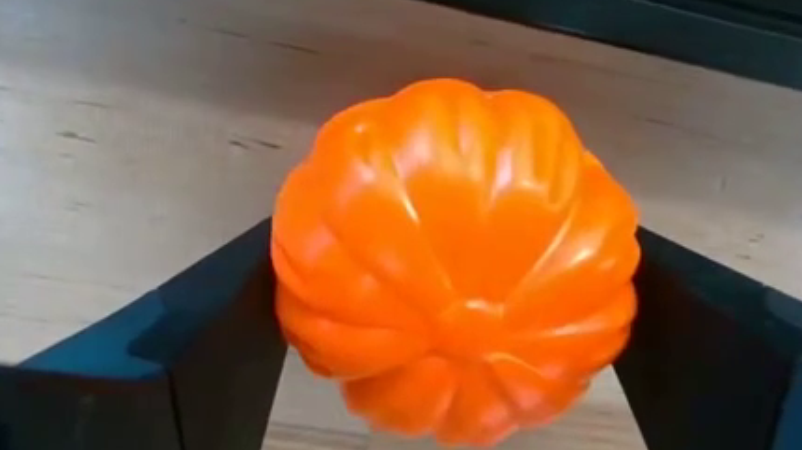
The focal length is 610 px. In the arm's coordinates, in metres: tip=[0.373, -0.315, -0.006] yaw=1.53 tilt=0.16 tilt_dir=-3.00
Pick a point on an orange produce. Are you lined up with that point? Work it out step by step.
Orange produce: at (457, 217)
Spot straight below the gripper: (445, 240)
Error right in the picture ≈ -0.001 m
Error up in the picture ≈ 0.015 m
Picture right, in the arm's axes = (cos(yaw), sin(yaw)) = (cos(1.53), sin(1.53)) = (0.041, 0.999)
Picture up, in the arm's axes = (-sin(yaw), cos(yaw)) = (-0.999, 0.041)
Move = error right × picture right + error up × picture up = -0.001 × (0.041, 0.999) + 0.015 × (-0.999, 0.041) = (-0.015, 0.000) m
New position = tip + move = (0.373, -0.315) + (-0.015, 0.000) = (0.358, -0.315) m
Distance to move = √((-0.015)² + 0.000²) = 0.015 m
Lined up (within 0.02 m)? 0.015 < 0.02, so yes
